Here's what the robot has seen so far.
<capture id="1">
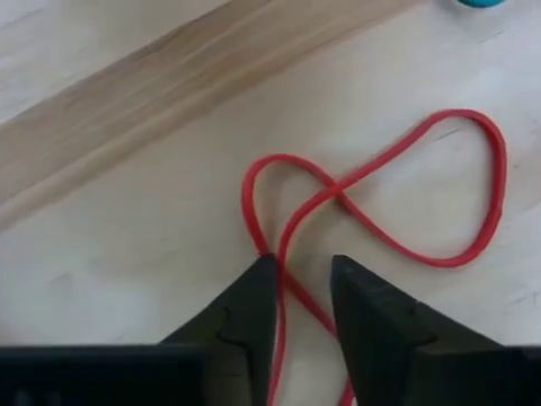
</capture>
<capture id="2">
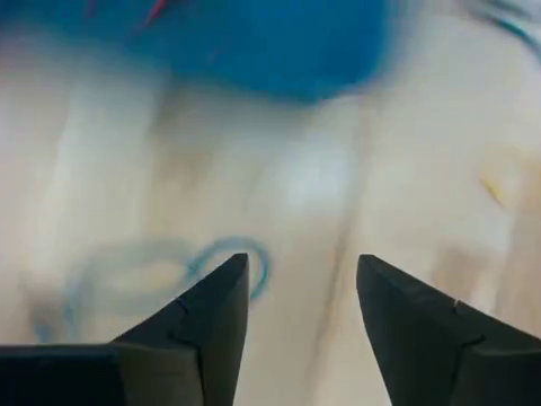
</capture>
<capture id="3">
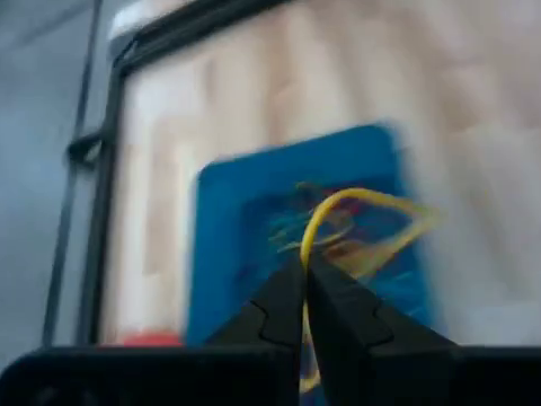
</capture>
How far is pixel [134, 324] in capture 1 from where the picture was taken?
107 mm
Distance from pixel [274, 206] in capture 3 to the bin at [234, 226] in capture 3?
48 mm
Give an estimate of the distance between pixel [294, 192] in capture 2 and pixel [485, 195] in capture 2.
115 mm
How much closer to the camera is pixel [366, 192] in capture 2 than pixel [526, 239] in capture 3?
69 mm
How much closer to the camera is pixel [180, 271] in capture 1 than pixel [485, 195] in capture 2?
114 mm
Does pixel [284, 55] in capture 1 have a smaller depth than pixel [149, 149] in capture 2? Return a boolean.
true
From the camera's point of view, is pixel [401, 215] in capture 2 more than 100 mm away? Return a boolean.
true
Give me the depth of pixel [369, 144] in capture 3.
355 mm
